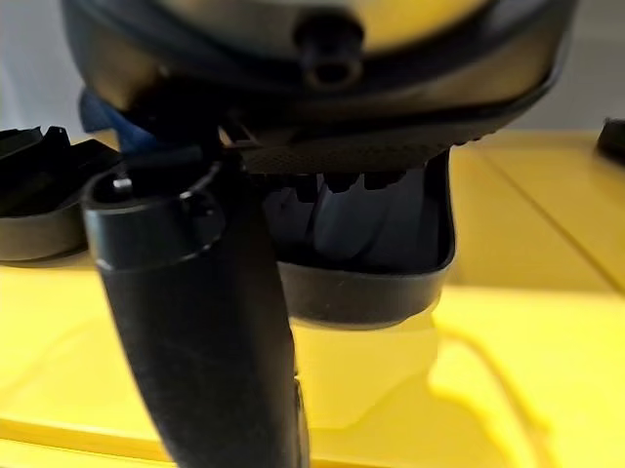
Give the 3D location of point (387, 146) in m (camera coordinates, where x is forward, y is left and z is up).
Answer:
(0.064, -0.016, 0.020)

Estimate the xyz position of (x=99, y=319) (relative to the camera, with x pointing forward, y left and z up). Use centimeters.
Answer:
(16.7, 12.0, -4.4)

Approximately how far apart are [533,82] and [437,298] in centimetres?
12.8

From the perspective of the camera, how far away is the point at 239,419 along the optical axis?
6.6 cm

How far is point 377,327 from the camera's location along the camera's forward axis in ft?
0.497

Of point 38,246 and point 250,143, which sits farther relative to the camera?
point 38,246

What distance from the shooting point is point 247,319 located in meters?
0.061

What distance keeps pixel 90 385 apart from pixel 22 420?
2.8cm

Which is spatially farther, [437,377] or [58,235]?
[58,235]

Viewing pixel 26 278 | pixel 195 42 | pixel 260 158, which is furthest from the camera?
pixel 26 278

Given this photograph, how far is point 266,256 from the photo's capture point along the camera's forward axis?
0.216 feet

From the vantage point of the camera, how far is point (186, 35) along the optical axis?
45 mm

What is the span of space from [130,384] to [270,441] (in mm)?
98

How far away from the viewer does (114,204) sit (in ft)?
0.160

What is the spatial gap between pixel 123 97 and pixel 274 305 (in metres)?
0.051

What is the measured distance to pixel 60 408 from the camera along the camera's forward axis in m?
0.127

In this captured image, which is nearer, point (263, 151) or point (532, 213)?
point (263, 151)

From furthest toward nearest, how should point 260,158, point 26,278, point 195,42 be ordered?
1. point 26,278
2. point 260,158
3. point 195,42

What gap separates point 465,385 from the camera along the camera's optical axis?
0.415 feet

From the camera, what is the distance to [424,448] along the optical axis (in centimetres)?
11.0

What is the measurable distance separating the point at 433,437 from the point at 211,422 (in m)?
0.091

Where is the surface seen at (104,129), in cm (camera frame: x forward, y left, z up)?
(6.1, 4.2, 2.3)

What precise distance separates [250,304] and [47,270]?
0.226 metres
